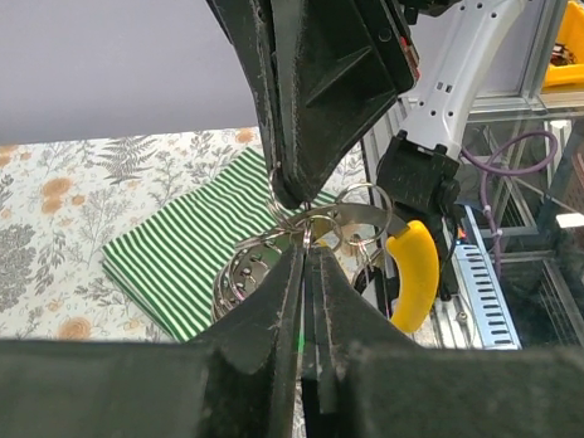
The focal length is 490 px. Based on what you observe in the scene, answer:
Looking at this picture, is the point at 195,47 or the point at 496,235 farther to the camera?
the point at 195,47

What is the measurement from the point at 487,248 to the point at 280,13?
0.517 m

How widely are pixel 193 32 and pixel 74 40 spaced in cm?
19.0

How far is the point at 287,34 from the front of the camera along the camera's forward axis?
0.171 meters

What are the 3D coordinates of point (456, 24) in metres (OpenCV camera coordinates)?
(0.175, -0.207, 0.502)

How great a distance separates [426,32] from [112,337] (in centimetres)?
63.8

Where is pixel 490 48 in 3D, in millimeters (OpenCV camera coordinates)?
(208, -179, 494)

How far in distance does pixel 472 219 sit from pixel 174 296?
1.305 feet

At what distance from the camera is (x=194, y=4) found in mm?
732

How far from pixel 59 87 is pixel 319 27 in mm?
770

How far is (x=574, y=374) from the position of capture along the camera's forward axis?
0.105 feet

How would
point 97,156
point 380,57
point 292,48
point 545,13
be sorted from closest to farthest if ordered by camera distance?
1. point 292,48
2. point 380,57
3. point 545,13
4. point 97,156

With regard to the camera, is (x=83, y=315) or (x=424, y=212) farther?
(x=83, y=315)

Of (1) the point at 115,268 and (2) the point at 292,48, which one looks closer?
(2) the point at 292,48

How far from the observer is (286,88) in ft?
0.547

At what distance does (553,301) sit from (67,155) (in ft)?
2.479

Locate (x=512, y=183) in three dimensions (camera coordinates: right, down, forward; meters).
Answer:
(0.318, -0.052, 0.687)

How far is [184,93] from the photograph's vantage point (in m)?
0.844

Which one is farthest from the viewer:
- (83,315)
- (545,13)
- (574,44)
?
(574,44)

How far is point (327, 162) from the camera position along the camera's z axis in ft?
0.573

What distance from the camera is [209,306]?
0.578 m

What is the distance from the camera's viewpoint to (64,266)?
65.7 cm

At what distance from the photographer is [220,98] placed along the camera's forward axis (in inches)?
33.50
